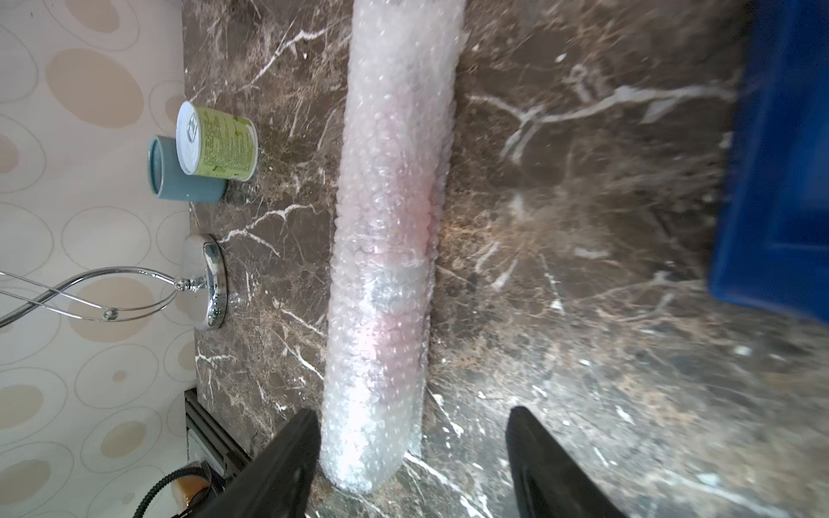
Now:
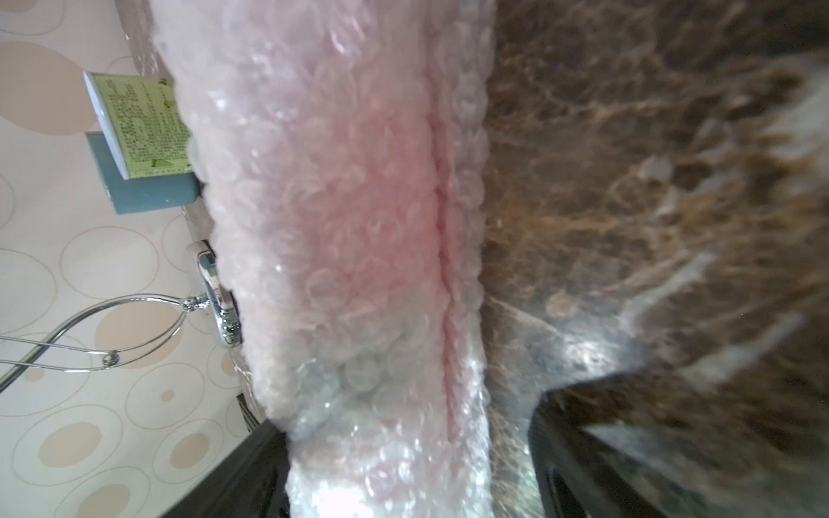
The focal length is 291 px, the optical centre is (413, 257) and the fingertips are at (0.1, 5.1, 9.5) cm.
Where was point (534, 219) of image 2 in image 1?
[451, 228]
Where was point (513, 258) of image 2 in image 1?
[442, 244]
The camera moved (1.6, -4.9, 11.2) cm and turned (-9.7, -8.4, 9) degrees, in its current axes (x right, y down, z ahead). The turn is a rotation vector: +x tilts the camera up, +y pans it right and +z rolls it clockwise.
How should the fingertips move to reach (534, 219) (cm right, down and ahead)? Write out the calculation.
Same point in image 1: (451, 228)
Lens distortion: small
Without the rotation = (451, 228) rotated by (9.7, 8.4, -9) degrees = (488, 166)
Parallax in y = 166 - 219 = -53 px
Pixels from centre = 166 - 257 = -91 px
Depth = (focal length * move down - pixels from centre * move ahead) / parallax = (291 * (-4.9) - (-91) * 11.2) / (-53) = (-1425.9 - (-1019.2)) / (-53) = -406.7 / (-53) = 7.7 cm
Right of the camera = (x - centre x) * depth / focal length = (534 - 413) * 7.7 / 291 = 3.2 cm
Down from the camera = (y - centre y) * depth / focal length = (219 - 257) * 7.7 / 291 = -1.0 cm
From the fingertips = (right, down, depth) - fingertips = (3.2, -1.0, 7.7) - (0.1, 5.1, 9.5) = (3.1, -6.1, -1.8) cm
Is that point where the fingertips would close? no
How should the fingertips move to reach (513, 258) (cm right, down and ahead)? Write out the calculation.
Same point in image 1: (442, 244)
Lens distortion: small
Without the rotation = (442, 244) rotated by (9.7, 8.4, -9) degrees = (481, 185)
Parallax in y = 185 - 258 = -73 px
Pixels from centre = 185 - 257 = -72 px
Depth = (focal length * move down - pixels from centre * move ahead) / parallax = (291 * (-4.9) - (-72) * 11.2) / (-73) = (-1425.9 - (-806.4)) / (-73) = -619.5 / (-73) = 8.5 cm
Right of the camera = (x - centre x) * depth / focal length = (513 - 413) * 8.5 / 291 = 2.9 cm
Down from the camera = (y - centre y) * depth / focal length = (258 - 257) * 8.5 / 291 = 0.0 cm
From the fingertips = (right, down, depth) - fingertips = (2.9, 0.0, 8.5) - (0.1, 5.1, 9.5) = (2.8, -5.1, -1.0) cm
Is that point where the fingertips would close? no
